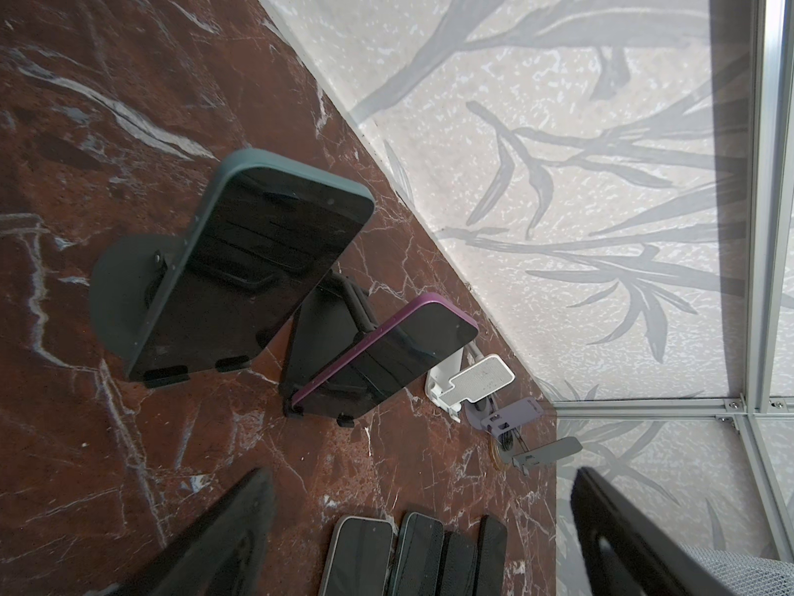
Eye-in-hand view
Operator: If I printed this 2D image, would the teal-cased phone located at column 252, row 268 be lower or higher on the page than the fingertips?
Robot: In the 2D image, the teal-cased phone located at column 252, row 268 appears higher than the fingertips.
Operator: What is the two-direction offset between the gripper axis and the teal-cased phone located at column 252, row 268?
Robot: It's 7.5 cm left and 3.0 cm up in the gripper's frame.
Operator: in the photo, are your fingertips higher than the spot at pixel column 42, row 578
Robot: Yes.
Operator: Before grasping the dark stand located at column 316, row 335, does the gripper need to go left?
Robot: yes
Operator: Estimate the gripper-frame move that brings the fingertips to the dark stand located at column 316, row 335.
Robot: Using the gripper's own axes, the move from the fingertips to the dark stand located at column 316, row 335 is 9.4 cm left, 8.0 cm down and 20.0 cm forward.
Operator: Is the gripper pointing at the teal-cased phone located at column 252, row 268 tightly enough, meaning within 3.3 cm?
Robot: no
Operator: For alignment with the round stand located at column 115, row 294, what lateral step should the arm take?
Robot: Estimate: 18.4 cm left.
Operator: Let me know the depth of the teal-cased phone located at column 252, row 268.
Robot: The depth is 15.1 cm.
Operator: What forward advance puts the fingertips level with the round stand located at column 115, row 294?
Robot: Around 12.3 cm to go.
